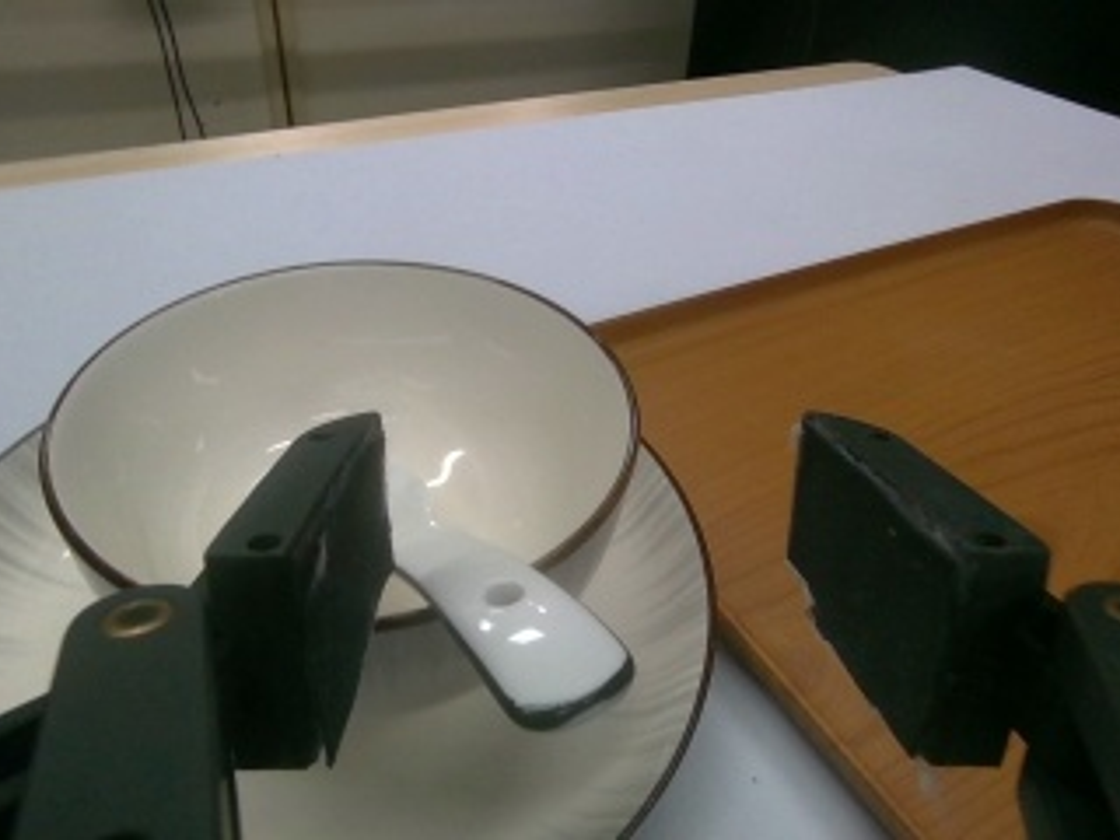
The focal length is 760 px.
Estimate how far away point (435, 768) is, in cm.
15.9
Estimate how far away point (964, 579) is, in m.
0.064
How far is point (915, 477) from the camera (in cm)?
7.7
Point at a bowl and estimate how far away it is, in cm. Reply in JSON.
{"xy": [302, 344], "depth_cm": 19.8}
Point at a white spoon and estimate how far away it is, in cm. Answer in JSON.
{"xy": [551, 656], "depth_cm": 9.1}
